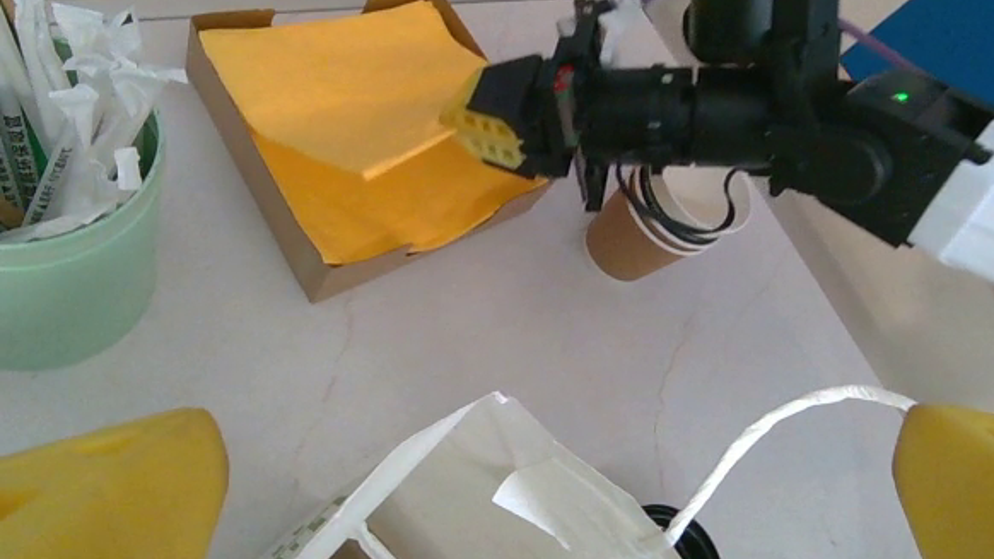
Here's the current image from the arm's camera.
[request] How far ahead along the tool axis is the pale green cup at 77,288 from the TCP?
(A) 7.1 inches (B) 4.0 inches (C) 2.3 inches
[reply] (A) 7.1 inches
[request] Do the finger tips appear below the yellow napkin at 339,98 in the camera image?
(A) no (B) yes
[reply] (B) yes
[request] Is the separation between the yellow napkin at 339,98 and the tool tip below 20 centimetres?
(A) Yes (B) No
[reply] (B) No
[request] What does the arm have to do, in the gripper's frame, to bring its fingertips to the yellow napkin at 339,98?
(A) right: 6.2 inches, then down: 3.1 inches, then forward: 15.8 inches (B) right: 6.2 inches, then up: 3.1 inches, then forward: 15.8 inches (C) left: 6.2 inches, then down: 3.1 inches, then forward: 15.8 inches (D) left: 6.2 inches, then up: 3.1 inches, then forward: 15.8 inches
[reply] (C) left: 6.2 inches, then down: 3.1 inches, then forward: 15.8 inches
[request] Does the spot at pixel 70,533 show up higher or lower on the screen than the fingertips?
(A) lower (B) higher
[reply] (A) lower
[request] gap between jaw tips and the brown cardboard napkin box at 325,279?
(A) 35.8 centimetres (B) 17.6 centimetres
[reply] (A) 35.8 centimetres
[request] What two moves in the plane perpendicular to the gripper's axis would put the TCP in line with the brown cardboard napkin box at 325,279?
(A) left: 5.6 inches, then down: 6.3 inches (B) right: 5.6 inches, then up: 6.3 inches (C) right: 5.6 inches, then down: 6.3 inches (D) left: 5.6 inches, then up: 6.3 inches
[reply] (A) left: 5.6 inches, then down: 6.3 inches
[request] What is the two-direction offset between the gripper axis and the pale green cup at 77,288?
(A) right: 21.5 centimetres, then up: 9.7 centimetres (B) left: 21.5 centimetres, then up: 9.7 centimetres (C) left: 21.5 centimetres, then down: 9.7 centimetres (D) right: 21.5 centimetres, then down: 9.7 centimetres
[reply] (C) left: 21.5 centimetres, then down: 9.7 centimetres
